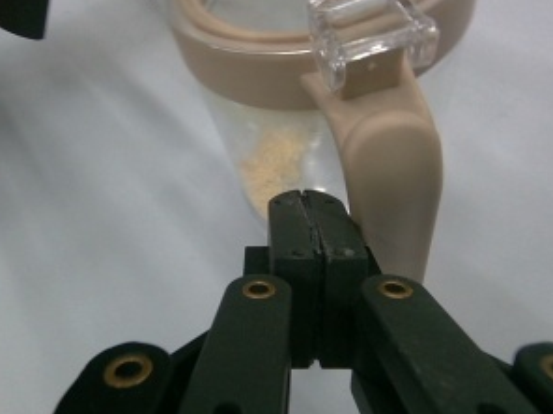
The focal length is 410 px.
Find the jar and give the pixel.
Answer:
(277, 66)

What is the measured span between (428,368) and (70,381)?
0.480 feet

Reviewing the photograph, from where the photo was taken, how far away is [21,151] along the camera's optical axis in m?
0.227

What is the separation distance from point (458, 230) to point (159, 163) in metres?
0.138

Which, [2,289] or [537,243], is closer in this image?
[537,243]

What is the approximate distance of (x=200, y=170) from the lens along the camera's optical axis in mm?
192

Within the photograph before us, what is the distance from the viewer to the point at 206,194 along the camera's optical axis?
7.23 inches

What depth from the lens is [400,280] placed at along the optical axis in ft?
0.242

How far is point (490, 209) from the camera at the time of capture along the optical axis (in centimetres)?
15.2

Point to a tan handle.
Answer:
(389, 168)

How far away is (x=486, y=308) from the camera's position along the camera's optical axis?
0.135 m

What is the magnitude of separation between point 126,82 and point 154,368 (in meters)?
0.221

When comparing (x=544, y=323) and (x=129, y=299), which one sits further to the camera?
(x=129, y=299)

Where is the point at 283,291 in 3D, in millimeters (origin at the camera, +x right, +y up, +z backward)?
(1, -14, -69)

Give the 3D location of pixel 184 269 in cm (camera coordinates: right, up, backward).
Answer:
(-3.8, -2.6, -16.6)

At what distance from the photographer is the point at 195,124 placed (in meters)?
0.209

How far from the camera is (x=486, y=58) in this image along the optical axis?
0.191 m

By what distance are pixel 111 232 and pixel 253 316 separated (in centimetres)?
14.1

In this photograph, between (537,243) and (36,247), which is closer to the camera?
(537,243)
